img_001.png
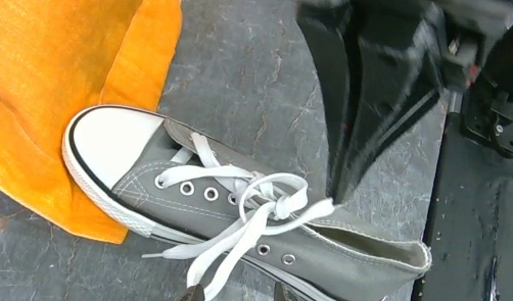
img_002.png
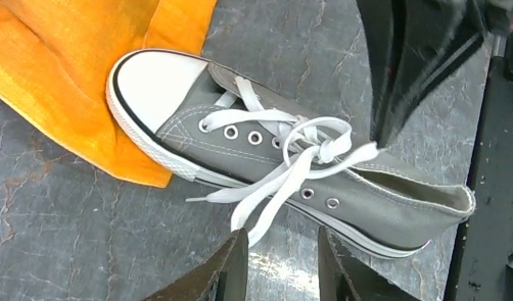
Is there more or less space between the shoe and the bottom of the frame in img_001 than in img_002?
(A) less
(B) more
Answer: A
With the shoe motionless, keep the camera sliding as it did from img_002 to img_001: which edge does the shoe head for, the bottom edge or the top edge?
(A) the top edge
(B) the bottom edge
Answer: B
